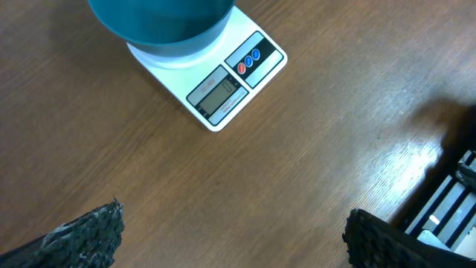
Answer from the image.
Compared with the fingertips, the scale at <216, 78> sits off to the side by 0.03 m to the left.
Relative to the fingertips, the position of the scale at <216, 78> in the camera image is higher.
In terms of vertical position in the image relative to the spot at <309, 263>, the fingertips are further up.
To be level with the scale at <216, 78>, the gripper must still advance 0.26 m.
